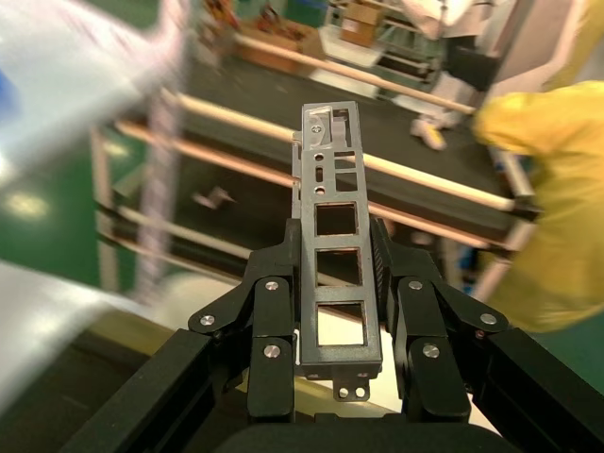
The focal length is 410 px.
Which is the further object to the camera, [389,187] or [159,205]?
[389,187]

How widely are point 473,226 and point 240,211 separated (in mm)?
676

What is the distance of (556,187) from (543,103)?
0.231 metres

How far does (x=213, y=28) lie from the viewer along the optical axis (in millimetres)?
1321

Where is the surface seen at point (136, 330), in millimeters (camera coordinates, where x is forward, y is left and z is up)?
(431, 173, -109)

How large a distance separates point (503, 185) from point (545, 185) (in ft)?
0.452

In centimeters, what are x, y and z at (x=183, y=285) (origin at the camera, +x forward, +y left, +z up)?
(57.0, 16.3, -8.2)

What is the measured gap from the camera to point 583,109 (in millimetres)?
1021

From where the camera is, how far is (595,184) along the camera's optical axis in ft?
3.312

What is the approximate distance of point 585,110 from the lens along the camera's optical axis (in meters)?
1.019

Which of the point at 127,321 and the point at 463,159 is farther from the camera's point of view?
the point at 463,159

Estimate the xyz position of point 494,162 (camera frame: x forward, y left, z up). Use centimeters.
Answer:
(125.0, -59.5, 19.6)

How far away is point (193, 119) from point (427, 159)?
630 mm

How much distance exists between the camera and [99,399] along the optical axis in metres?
0.417

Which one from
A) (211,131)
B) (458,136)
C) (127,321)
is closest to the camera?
(127,321)

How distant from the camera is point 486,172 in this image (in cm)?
117.7

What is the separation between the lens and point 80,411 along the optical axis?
1.330 feet

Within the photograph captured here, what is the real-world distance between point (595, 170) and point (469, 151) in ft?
1.166

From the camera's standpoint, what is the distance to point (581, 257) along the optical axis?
107.7cm

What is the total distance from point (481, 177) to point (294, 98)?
57.9 centimetres

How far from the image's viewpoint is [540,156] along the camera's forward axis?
3.721 ft

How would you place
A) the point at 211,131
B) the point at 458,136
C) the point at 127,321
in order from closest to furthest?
1. the point at 127,321
2. the point at 211,131
3. the point at 458,136
